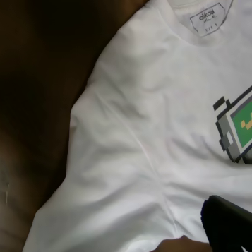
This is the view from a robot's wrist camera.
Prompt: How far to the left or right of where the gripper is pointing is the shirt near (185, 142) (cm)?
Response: 11.7 centimeters right

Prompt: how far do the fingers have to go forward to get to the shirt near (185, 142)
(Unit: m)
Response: 0.188 meters

